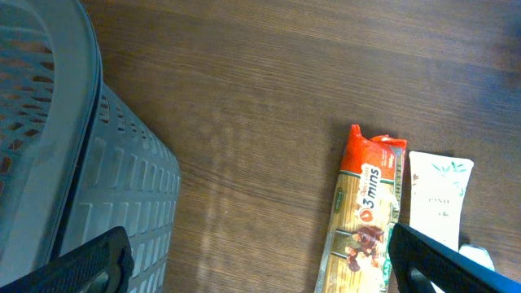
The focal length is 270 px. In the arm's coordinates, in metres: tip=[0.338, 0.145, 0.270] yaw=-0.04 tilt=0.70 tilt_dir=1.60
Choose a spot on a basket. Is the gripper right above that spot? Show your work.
Basket: pixel (91, 174)
Spot straight below the gripper: (271, 219)
Offset right in the image ≈ -0.097 m
Offset up in the image ≈ 0.029 m
Image right, in the arm's axes = (cos(yaw), sin(yaw)) = (cos(-0.04), sin(-0.04)) = (0.999, -0.040)
Image up, in the arm's axes = (-sin(yaw), cos(yaw)) = (0.040, 0.999)
Move = offset right × image right + offset up × image up = -0.097 × (0.999, -0.040) + 0.029 × (0.040, 0.999) = (-0.096, 0.033) m
Target = tip + move = (0.338, 0.145) + (-0.096, 0.033) = (0.242, 0.178) m
Length of the move = √((-0.096)² + 0.033²) = 0.102 m
Lined up (within 0.02 m)? 0.102 ≥ 0.02, so no
